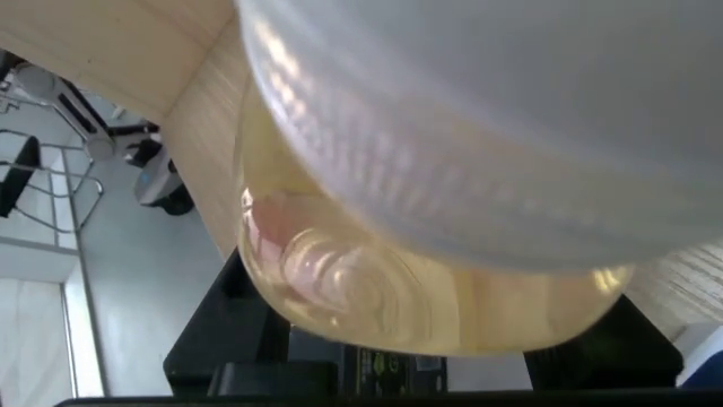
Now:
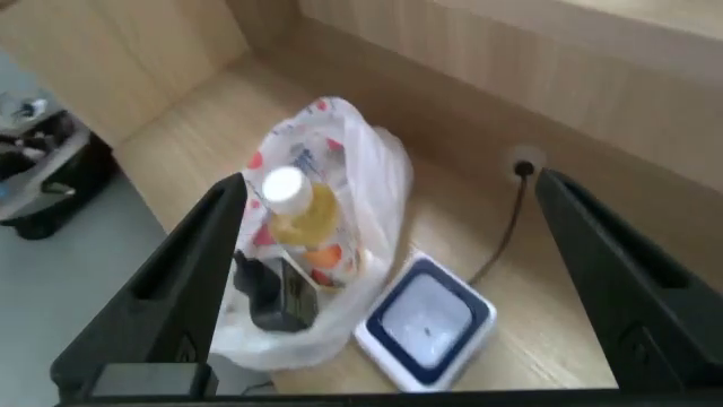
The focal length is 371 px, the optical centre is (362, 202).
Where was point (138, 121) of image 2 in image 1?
[174, 83]
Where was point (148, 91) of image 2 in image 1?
[172, 38]
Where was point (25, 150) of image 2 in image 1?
[152, 136]
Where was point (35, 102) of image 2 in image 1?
hidden
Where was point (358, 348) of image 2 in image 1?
out of view
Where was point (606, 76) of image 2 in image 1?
out of view
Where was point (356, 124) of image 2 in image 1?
out of view
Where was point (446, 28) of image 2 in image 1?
out of view
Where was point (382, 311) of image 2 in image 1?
out of view
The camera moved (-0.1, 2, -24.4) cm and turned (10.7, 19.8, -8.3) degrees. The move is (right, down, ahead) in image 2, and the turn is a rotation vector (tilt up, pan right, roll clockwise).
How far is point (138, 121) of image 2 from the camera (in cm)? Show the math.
Match in image 1: (174, 83)
Lens distortion: small
Without the rotation = (174, 83) rotated by (-10.7, -19.8, 8.3) degrees = (9, 93)
Parallax in x = 9 - 138 = -129 px
Pixels from centre = 9 - 362 = -353 px
Depth = (focal length × move right - pixels from centre × move ahead) / parallax = (371 × (-0.1) - (-353) × (-24.4)) / (-129) = (-37.1 - 8613.2) / (-129) = -8650.3 / (-129) = 67.1 cm
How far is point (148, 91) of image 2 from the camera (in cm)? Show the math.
Match in image 1: (172, 38)
Lens distortion: small
Without the rotation = (172, 38) rotated by (-10.7, -19.8, 8.3) degrees = (23, 44)
Parallax in x = 23 - 148 = -125 px
Pixels from centre = 23 - 362 = -339 px
Depth = (focal length × move right - pixels from centre × move ahead) / parallax = (371 × (-0.1) - (-339) × (-24.4)) / (-125) = (-37.1 - 8271.6) / (-125) = -8308.7 / (-125) = 66.5 cm
